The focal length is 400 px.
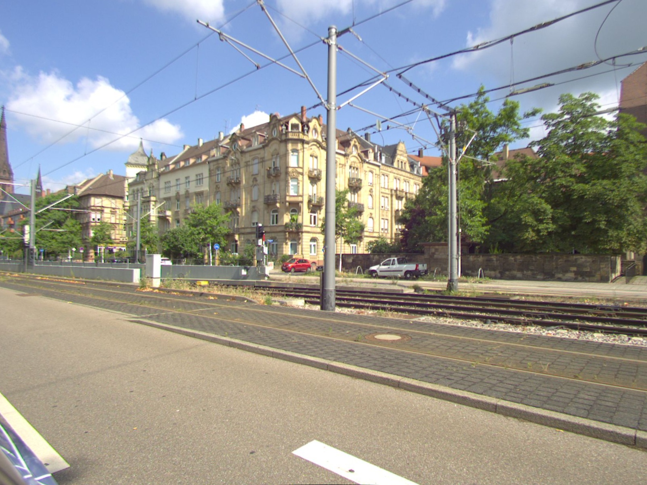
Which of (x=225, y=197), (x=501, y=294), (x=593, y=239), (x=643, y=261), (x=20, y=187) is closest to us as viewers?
(x=501, y=294)

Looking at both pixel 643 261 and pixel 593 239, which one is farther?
pixel 643 261

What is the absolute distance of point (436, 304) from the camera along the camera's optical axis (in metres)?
13.7

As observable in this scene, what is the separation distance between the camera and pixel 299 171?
51.1m

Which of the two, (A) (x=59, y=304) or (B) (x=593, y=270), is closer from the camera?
(A) (x=59, y=304)

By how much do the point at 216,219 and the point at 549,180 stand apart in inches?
1334

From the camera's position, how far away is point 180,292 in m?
14.8

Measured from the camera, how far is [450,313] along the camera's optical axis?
1029 centimetres

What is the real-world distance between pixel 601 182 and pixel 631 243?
12.8 ft

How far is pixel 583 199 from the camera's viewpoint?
25.3m

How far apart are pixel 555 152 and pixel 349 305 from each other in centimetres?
2088

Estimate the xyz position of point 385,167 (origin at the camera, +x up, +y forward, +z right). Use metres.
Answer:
(12.17, 66.65, 10.27)

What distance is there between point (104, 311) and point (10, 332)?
245cm

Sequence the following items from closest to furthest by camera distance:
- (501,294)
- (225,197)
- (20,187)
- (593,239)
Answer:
(501,294) → (593,239) → (20,187) → (225,197)

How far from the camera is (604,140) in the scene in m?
25.1

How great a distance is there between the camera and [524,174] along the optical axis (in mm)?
26368

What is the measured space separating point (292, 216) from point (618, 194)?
35046 mm

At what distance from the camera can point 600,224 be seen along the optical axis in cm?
2351

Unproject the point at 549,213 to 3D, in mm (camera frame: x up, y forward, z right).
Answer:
(1851, 25734, 14568)

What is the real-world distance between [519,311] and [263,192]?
151 ft

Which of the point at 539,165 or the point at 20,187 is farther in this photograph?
the point at 20,187

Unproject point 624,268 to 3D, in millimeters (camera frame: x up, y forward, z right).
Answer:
(-1839, 28544, 21550)

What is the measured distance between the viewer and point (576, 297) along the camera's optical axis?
14356 millimetres
